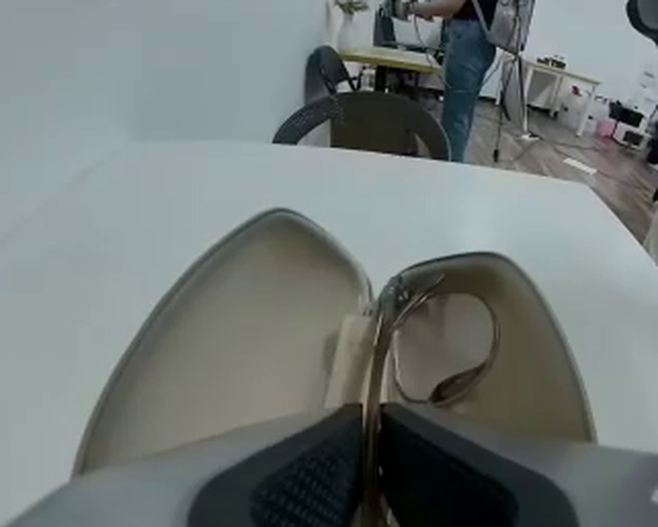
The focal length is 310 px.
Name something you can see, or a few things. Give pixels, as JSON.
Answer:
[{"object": "thin metal glasses", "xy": [437, 331]}]

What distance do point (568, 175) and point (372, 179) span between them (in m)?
2.812

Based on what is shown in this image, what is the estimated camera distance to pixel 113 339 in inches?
6.46

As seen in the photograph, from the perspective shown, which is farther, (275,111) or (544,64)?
(544,64)

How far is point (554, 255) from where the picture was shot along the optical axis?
0.704 ft

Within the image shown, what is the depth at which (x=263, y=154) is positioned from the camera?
13.52 inches

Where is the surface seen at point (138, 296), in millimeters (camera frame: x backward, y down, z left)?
(-188, 22, 124)

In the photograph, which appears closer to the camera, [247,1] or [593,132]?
[247,1]

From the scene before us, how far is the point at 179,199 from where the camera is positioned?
10.73 inches

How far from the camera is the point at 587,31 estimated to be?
8.774 feet

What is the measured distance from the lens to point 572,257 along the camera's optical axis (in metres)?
0.212

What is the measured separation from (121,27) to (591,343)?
587 millimetres

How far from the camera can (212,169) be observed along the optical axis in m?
0.316

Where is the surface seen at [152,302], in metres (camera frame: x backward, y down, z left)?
(-0.185, 0.025, 0.112)

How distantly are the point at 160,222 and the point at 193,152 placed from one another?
0.146 metres

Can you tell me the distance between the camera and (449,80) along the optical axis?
1.422 meters

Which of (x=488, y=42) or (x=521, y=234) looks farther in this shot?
(x=488, y=42)

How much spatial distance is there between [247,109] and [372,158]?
0.549 m
